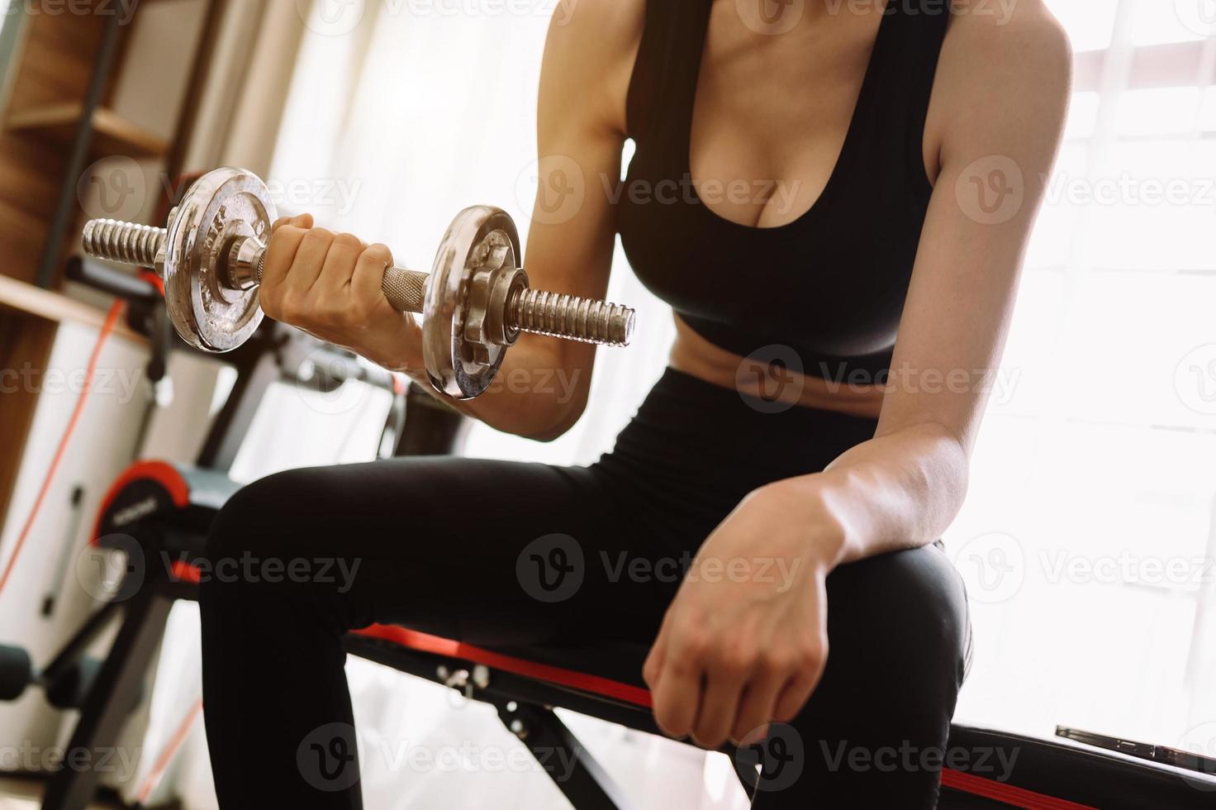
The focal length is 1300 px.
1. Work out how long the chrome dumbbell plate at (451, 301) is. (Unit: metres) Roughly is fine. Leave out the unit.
0.11
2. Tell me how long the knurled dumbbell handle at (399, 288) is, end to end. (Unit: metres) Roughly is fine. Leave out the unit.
0.34
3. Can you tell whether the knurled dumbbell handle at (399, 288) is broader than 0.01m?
yes
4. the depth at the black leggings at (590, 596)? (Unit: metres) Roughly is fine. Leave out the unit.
0.88
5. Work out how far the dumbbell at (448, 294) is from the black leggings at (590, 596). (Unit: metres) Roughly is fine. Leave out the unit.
0.24
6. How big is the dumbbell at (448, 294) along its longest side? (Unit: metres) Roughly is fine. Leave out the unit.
0.35
